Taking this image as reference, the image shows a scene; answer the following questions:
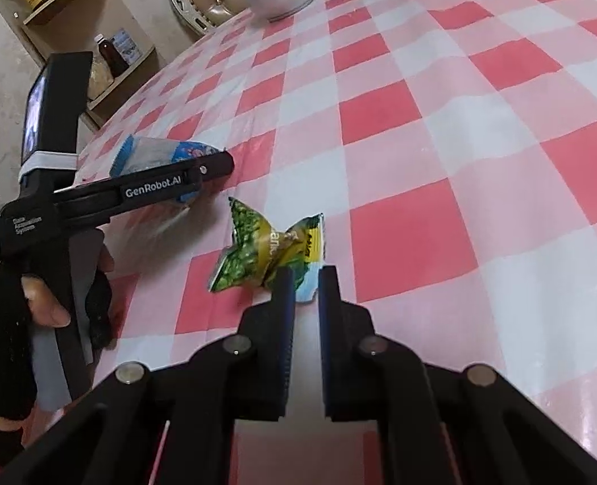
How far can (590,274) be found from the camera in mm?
98

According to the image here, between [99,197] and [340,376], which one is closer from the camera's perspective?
[340,376]

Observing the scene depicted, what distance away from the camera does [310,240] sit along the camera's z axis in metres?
0.166

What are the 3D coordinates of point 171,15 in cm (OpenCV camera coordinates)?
(-48.5, -81.9, 103.3)

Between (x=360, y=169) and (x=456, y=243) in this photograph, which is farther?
(x=360, y=169)

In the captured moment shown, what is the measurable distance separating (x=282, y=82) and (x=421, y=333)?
0.279 metres

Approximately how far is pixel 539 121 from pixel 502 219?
69 millimetres

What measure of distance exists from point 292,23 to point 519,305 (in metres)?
0.486

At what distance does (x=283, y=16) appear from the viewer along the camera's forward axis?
474 mm

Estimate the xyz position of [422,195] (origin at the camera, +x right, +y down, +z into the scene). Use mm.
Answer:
(60, -22, 161)

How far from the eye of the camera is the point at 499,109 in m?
0.165

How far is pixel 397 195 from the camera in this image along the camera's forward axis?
169 millimetres

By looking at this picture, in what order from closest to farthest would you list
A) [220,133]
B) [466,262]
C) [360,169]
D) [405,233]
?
[466,262]
[405,233]
[360,169]
[220,133]

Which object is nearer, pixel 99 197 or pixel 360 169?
pixel 99 197

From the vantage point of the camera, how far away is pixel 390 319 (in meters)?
0.135

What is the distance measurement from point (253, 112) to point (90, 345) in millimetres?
242

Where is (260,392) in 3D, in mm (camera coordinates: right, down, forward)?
(-9, 35, 75)

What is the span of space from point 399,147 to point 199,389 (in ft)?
0.544

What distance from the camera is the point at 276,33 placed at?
0.437 metres

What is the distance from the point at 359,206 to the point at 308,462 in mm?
125

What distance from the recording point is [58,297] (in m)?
0.157

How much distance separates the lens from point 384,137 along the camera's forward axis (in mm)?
199

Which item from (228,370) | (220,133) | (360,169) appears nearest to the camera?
(228,370)
